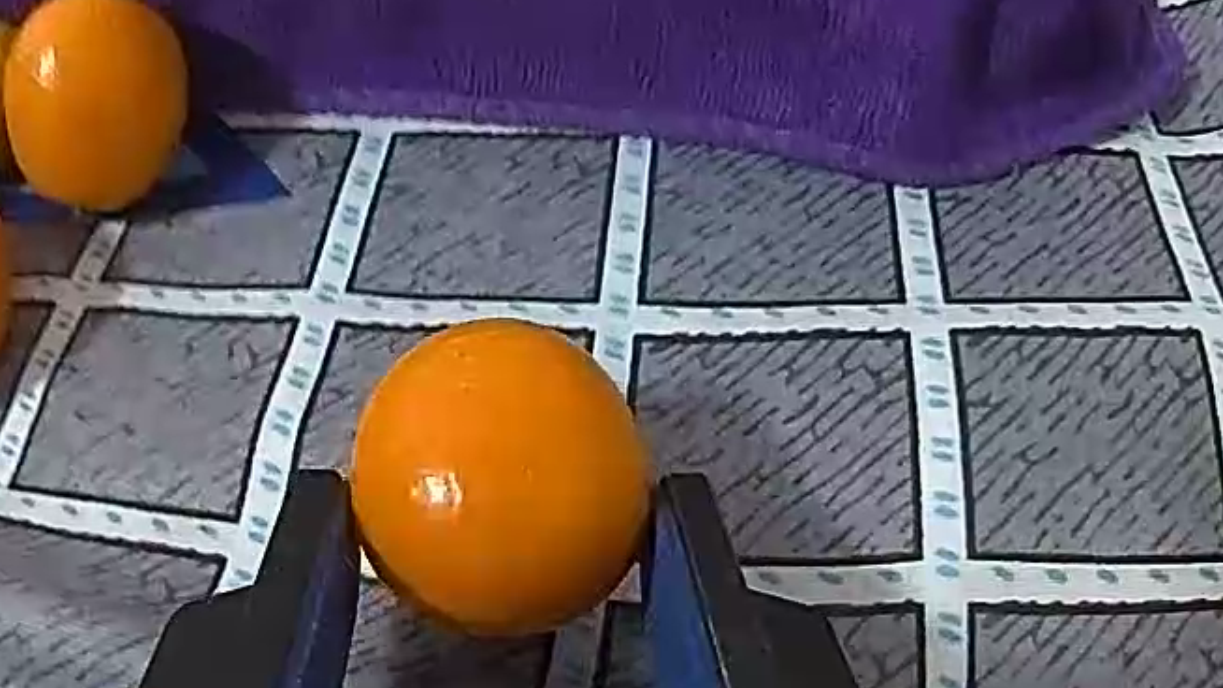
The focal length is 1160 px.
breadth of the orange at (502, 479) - 0.029 metres.
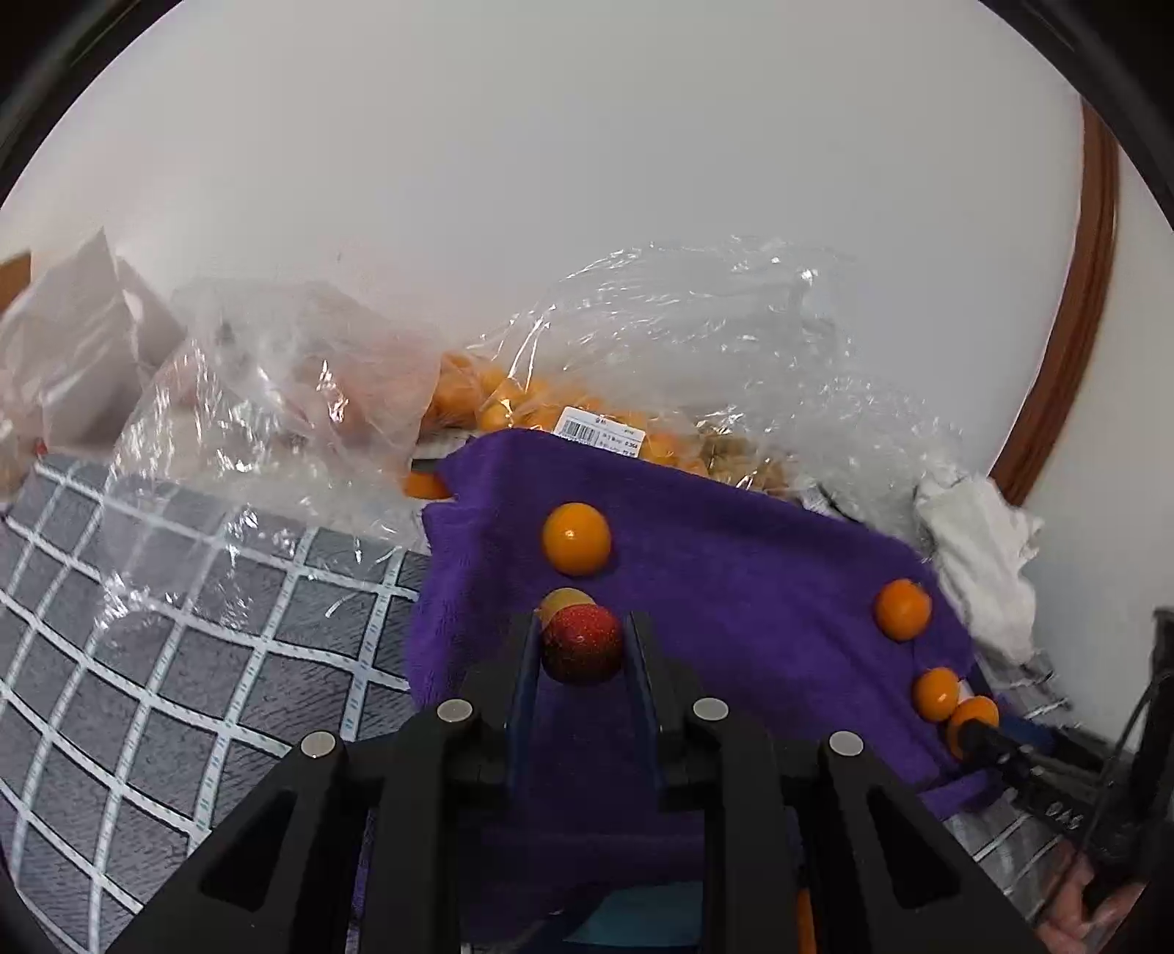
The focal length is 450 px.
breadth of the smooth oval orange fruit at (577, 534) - 0.032 metres.
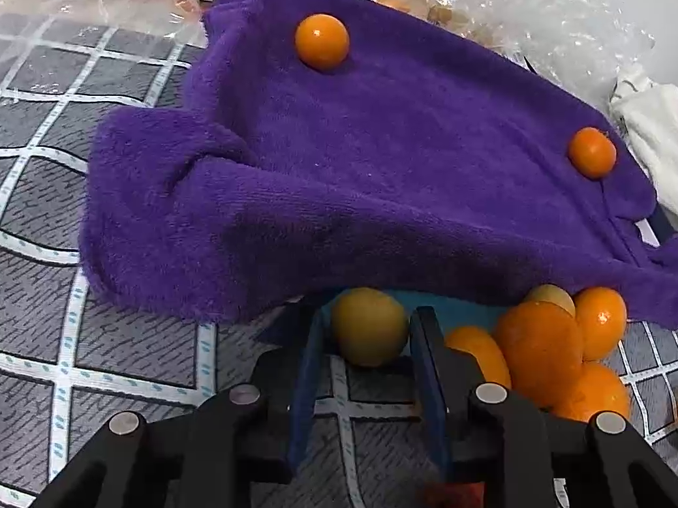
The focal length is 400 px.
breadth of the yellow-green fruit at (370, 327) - 0.022 metres.
